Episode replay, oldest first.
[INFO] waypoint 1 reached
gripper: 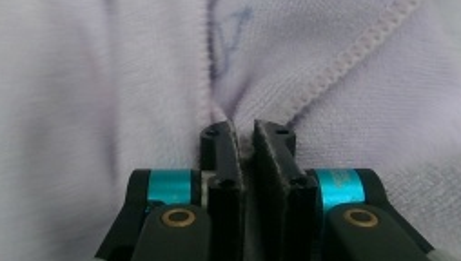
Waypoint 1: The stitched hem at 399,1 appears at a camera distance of 11.4 centimeters.
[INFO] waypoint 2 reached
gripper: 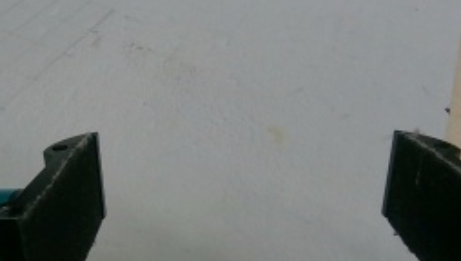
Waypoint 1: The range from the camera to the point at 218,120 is 11.5 centimeters.
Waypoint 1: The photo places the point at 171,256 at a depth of 6.0 centimeters.
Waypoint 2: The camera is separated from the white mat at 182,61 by 21.8 centimeters.
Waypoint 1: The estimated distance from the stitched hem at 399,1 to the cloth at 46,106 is 12.3 centimeters.
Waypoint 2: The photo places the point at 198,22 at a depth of 24.2 centimeters.
